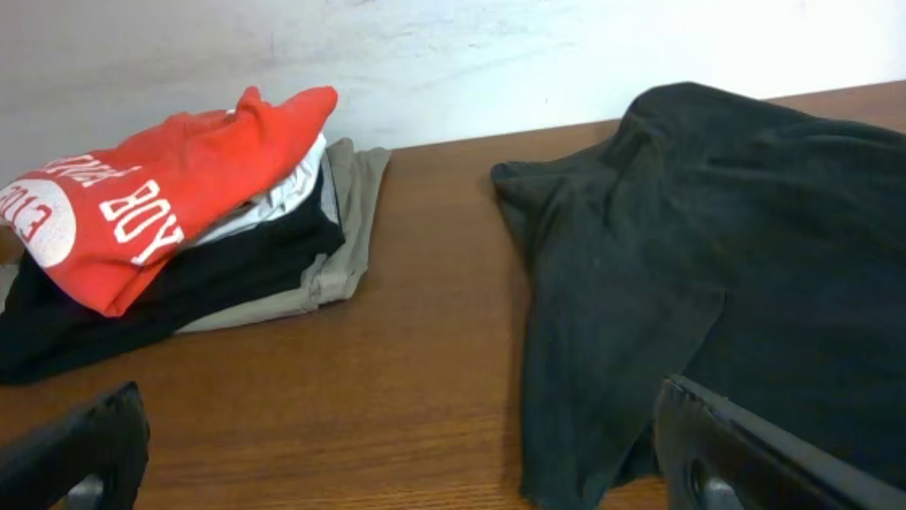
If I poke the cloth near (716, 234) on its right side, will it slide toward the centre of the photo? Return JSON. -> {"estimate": "yes"}
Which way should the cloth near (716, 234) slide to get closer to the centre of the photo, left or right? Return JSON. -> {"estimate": "left"}
